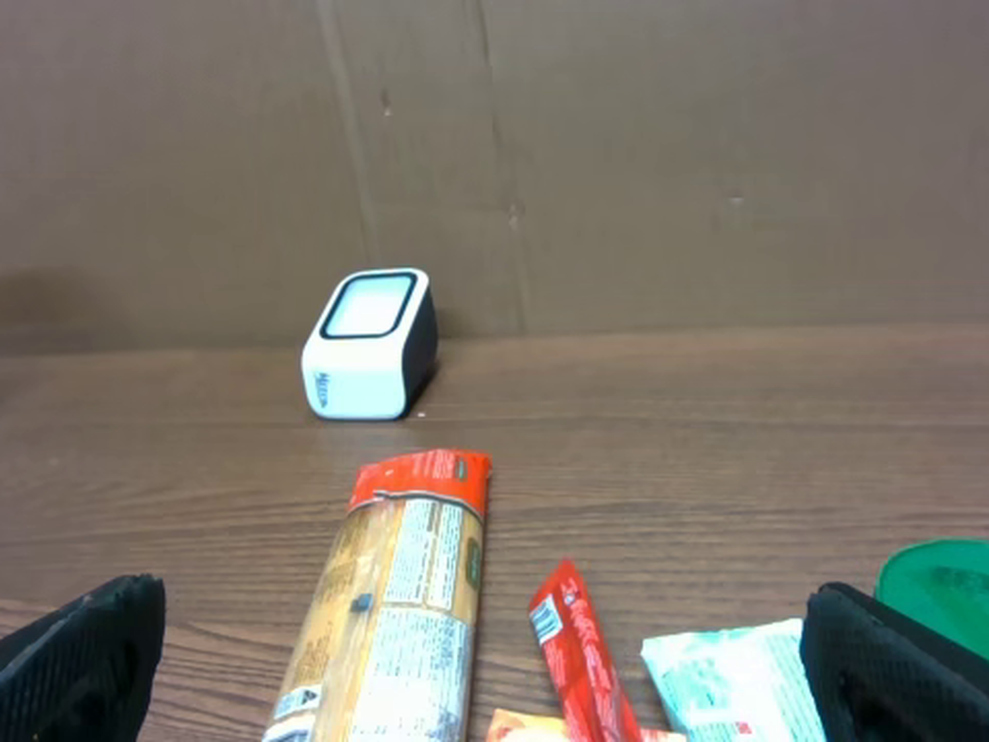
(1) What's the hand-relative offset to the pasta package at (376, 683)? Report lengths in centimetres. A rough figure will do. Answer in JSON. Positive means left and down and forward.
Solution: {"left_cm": 5, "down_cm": 16, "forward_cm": 12}
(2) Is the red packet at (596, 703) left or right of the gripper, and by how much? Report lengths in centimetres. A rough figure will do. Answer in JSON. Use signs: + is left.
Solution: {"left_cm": -4}
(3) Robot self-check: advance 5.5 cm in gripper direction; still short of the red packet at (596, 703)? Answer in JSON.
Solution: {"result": true}
